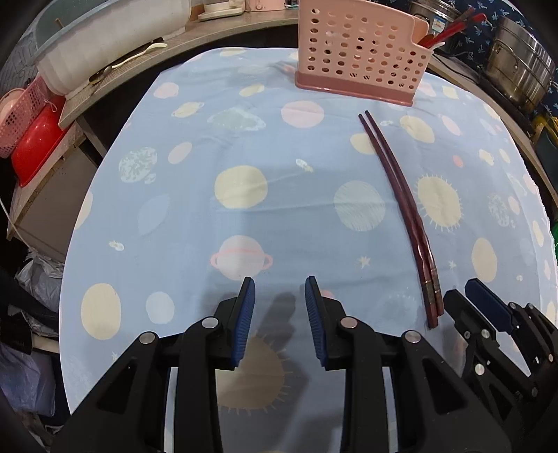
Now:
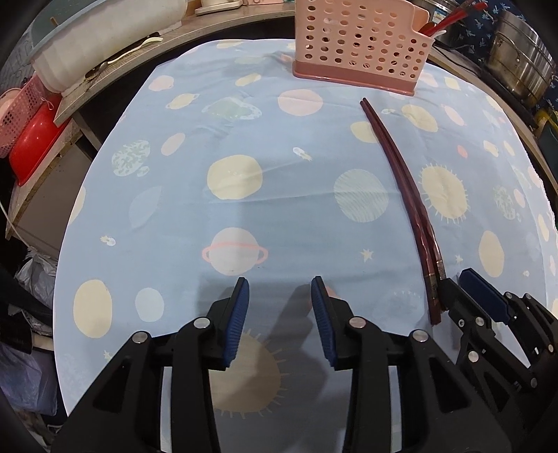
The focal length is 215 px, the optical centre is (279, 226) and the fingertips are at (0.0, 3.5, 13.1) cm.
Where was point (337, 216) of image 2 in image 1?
[336, 226]
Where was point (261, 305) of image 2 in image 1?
[266, 308]
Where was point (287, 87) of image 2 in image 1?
[290, 98]
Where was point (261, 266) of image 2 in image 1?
[267, 271]
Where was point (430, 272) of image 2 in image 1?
[427, 279]
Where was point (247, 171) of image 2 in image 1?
[252, 182]
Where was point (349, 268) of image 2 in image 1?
[348, 274]
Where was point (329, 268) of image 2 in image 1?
[329, 273]
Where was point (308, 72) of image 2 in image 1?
[310, 83]
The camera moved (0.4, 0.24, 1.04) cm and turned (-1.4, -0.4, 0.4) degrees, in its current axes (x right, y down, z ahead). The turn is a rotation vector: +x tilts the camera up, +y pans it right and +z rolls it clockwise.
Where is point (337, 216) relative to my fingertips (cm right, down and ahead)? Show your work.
Match in image 1: (336, 226)
Lens distortion: small
With the camera's turn undone = (336, 226) rotated by (1.4, 0.4, -0.4) degrees = (338, 220)
Disparity in y = 220 - 216 = 4 px, too small to triangulate
Estimated depth ≈ 15.4 cm
Right of the camera = (x - centre x) * depth / focal length = (337 - 279) * 15.4 / 215 = 4.2 cm
Down from the camera = (y - centre y) * depth / focal length = (216 - 226) * 15.4 / 215 = -0.7 cm
Offset = (right, down, depth) - fingertips = (4.2, -0.7, 15.4) - (0.0, 3.5, 13.1) = (4.2, -4.2, 2.3) cm
Between the fingers? no
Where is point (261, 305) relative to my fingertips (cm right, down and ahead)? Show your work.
Match in image 1: (266, 308)
Lens distortion: small
With the camera's turn undone = (266, 308) rotated by (1.4, 0.4, -0.4) degrees = (268, 302)
Disparity in x = 268 - 261 = 7 px, too small to triangulate
Estimated depth ≈ 13.1 cm
Right of the camera ≈ -1.1 cm
Down from the camera ≈ 5.1 cm
Offset = (right, down, depth) - fingertips = (-1.1, 5.1, 13.1) - (0.0, 3.5, 13.1) = (-1.1, 1.6, 0.0) cm
Between the fingers? maybe
